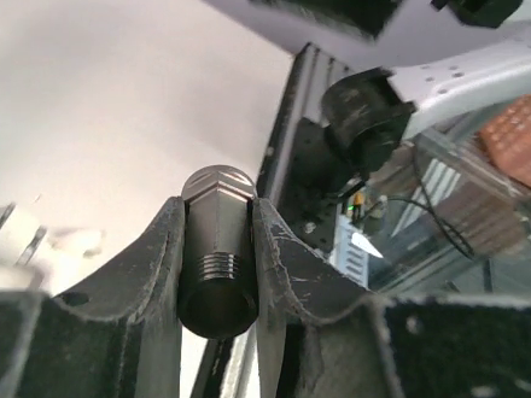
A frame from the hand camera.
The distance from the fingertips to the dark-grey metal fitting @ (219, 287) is 4.0 cm.
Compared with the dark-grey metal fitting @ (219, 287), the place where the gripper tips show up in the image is higher.
